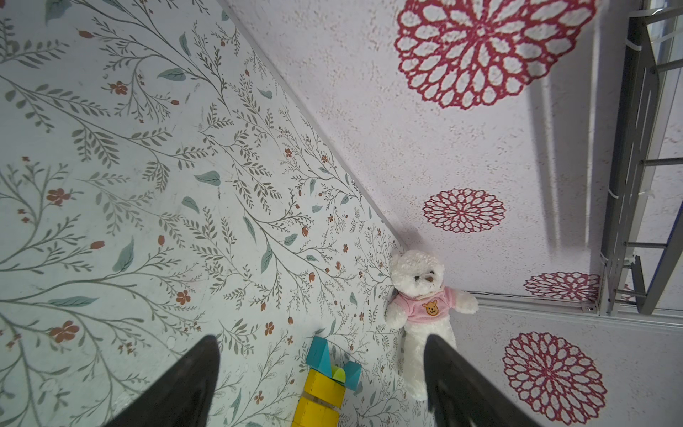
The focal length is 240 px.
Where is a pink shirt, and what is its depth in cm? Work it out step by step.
Location: (425, 310)
Edge pixels: (403, 309), (455, 302)
Apparent span = √((455 − 403)² + (309 − 302)²) = 52 px
Real span ≈ 13.3 cm
Distance = focal length × real span ÷ apparent span = 240 × 13.3 ÷ 52 = 61.4 cm
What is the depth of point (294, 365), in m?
0.368
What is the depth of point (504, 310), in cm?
81.3
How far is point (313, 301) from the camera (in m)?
0.411
